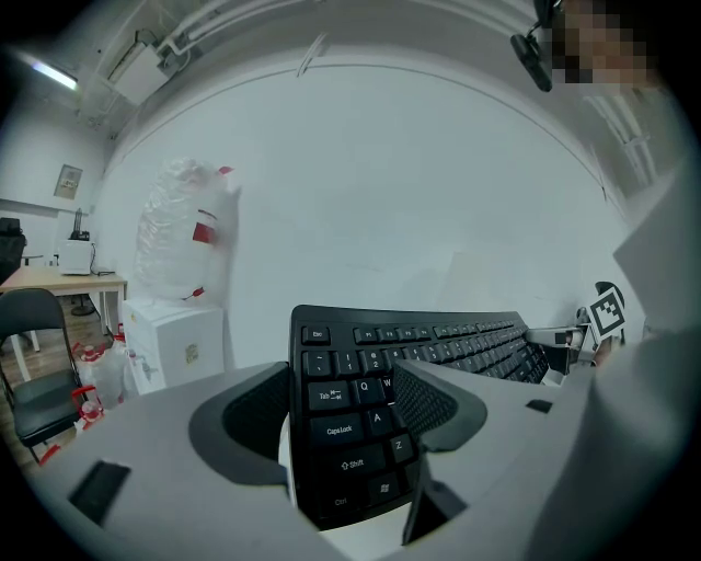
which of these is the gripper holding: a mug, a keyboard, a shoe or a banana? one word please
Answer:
keyboard
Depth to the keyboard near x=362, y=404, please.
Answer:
about 8.1cm
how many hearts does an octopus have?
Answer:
an octopus has three hearts.
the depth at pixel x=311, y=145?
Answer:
about 52.6cm
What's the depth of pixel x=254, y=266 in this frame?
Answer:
about 54.9cm
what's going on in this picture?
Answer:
a gripper is holding up a black keyboard in a white-walled room, with a folding chair, a wooden-topped table and a big wrapped plastic bundle on a white box off to the left.
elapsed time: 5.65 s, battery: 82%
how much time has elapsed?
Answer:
5.65 seconds
